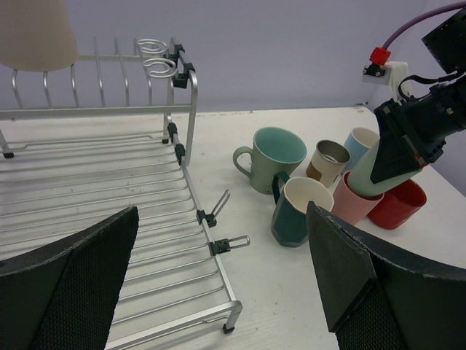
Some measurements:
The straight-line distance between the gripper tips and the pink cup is 16.5 inches.
